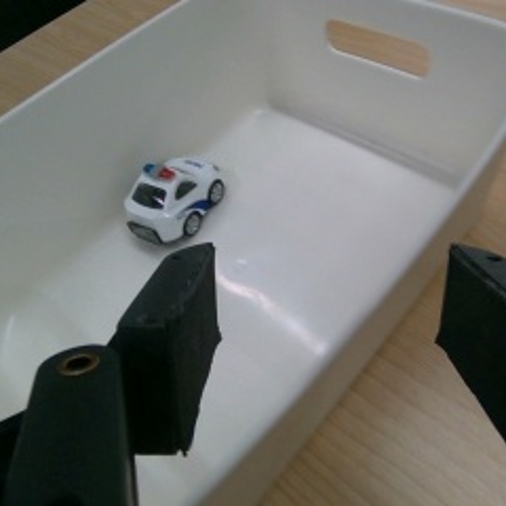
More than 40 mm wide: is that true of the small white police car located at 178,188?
yep

